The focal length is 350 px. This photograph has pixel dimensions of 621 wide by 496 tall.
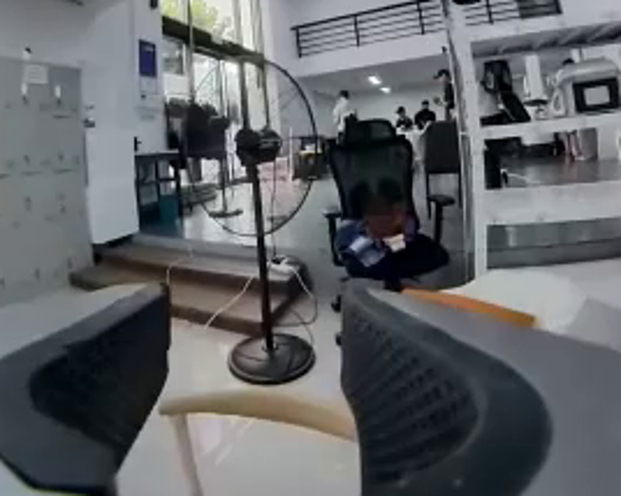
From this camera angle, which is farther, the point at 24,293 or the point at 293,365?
the point at 24,293

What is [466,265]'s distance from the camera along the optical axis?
2.24 m

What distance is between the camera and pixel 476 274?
1.67 m

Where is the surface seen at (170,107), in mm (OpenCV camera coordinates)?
(-1843, -1759, 4118)

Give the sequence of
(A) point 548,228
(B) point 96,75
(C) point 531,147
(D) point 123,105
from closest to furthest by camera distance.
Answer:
(A) point 548,228 → (B) point 96,75 → (D) point 123,105 → (C) point 531,147

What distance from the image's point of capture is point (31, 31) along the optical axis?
2.16 meters

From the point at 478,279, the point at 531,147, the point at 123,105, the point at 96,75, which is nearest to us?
the point at 478,279

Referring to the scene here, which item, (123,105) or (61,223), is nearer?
(61,223)

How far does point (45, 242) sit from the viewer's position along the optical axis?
8.083ft

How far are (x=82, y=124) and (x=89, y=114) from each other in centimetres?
14.5

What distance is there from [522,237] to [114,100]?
3991 mm

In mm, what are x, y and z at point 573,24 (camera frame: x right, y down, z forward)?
(1225, -848, 1193)

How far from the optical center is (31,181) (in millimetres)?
2239

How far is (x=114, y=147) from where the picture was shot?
2.92m

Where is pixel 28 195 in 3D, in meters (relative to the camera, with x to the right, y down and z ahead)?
(-2.167, -0.241, 2.247)

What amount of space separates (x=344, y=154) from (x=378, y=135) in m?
0.26

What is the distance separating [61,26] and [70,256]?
2267mm

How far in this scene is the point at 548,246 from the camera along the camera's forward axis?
7.026 feet

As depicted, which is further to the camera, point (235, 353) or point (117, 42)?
point (117, 42)

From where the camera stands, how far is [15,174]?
2.10 meters

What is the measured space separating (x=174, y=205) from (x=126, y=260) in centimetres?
116.7

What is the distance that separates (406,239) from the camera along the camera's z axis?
77.25 inches

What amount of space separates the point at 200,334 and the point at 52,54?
289.4cm
